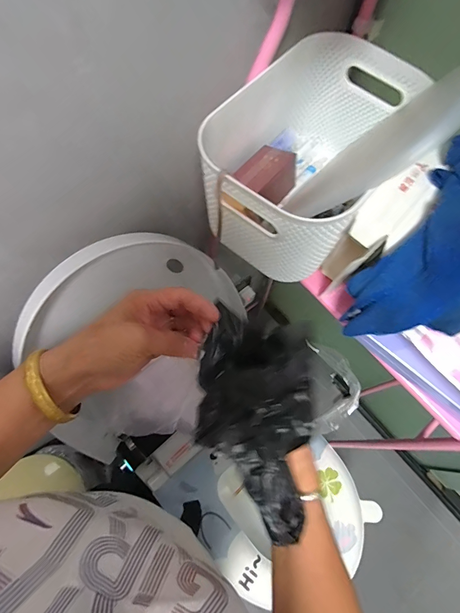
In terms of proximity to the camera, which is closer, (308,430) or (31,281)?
(308,430)

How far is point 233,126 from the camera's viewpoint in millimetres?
399

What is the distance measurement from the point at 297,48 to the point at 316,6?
65 millimetres

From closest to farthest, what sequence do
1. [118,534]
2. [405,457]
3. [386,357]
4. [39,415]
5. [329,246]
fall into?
[118,534] < [39,415] < [329,246] < [386,357] < [405,457]

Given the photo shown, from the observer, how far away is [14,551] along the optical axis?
218 mm

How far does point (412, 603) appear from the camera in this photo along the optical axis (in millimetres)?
1278

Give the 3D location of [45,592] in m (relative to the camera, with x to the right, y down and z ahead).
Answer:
(-0.108, 0.168, 0.206)

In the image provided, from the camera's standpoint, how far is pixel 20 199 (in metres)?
0.36

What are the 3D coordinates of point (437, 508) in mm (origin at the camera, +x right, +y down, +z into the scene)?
(732, 713, 1245)

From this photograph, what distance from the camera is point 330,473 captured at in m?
0.82

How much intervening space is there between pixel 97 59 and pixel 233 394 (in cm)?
31.9

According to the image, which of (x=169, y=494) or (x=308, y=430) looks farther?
(x=169, y=494)

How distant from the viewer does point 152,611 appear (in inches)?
8.38

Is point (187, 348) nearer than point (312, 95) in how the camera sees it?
Yes

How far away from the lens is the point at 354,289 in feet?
1.19

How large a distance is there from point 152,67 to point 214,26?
0.248 feet

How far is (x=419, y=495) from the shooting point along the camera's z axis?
4.212 ft

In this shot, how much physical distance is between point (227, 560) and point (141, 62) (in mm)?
889

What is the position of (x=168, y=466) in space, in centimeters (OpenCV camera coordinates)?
(-14.1, 36.7, 80.7)

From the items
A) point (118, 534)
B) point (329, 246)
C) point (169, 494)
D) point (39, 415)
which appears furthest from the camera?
point (169, 494)

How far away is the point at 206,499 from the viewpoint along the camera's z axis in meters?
0.78

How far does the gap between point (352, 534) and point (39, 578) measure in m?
0.76

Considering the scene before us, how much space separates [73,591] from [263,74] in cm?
47.2
